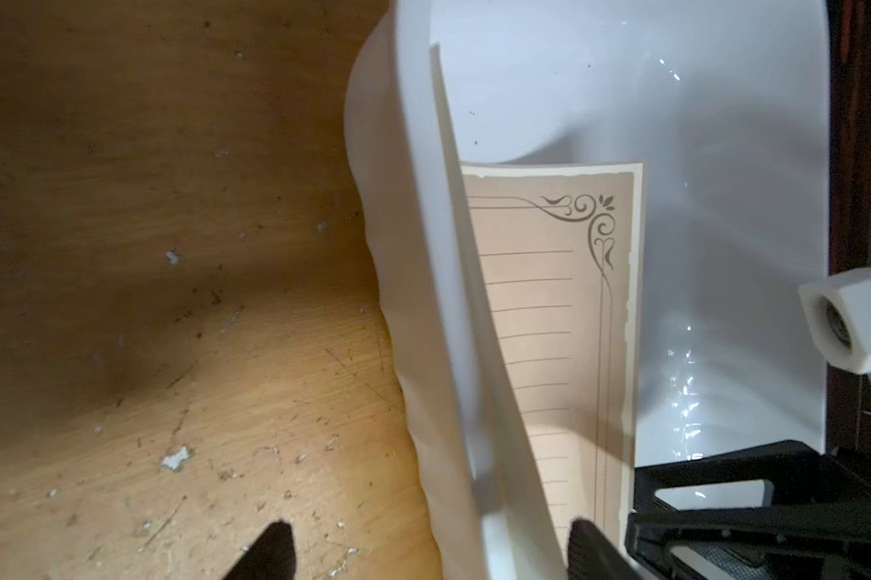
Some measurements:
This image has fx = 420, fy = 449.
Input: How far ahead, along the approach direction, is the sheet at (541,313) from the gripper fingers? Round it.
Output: approximately 0.12 metres
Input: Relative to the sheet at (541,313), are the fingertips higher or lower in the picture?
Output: lower
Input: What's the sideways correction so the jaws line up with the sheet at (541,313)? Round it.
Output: right 0.06 metres
